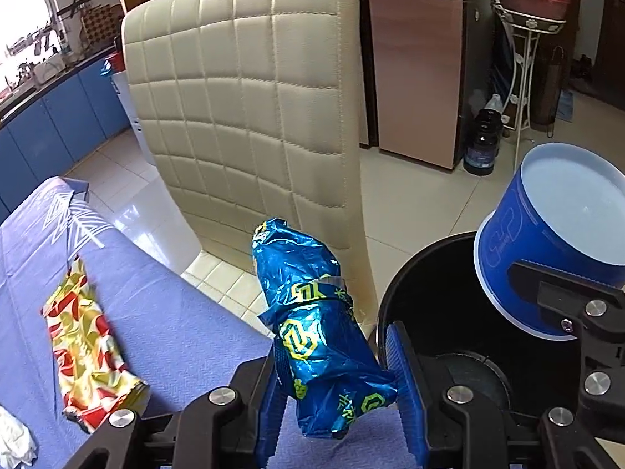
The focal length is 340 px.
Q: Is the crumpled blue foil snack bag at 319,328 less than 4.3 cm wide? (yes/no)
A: Yes.
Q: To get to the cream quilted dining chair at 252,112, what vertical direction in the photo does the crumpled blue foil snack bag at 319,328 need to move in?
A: Up.
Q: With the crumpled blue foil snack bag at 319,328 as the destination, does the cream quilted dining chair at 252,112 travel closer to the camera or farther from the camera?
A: Closer.
